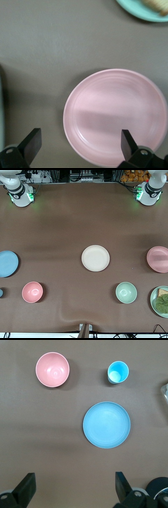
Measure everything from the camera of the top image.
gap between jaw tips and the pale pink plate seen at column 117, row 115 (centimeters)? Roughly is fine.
14
